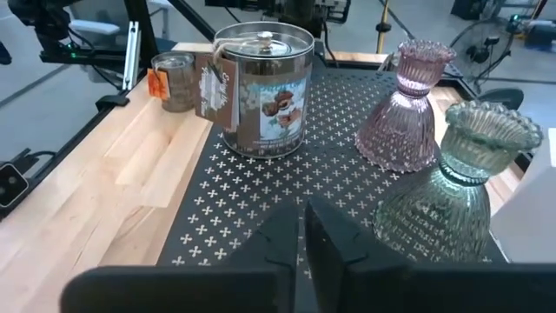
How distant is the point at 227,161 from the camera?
0.783 feet

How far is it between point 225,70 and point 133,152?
0.33 metres

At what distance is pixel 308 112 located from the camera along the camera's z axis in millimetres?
304

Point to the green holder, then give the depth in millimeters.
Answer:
(452,188), 150 millimeters

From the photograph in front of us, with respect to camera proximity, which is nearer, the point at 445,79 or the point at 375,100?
the point at 375,100

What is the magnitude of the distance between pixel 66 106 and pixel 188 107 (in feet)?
6.95

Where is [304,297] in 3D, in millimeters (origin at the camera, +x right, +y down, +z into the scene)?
(16, 78, 157)

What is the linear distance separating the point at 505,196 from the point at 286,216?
458 millimetres

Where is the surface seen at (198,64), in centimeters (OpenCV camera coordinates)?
(-5.6, -6.8, 20.4)

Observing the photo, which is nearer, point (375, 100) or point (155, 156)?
point (375, 100)

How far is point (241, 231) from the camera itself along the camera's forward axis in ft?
0.62

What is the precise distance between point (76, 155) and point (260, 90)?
39.4 centimetres

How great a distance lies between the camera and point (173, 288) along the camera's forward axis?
0.114 feet

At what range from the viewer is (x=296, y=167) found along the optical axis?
23.7cm

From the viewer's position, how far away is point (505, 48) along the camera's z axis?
7.498 feet

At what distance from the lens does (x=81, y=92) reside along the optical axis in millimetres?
2267

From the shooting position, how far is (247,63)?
0.615ft

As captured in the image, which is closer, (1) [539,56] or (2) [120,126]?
(2) [120,126]
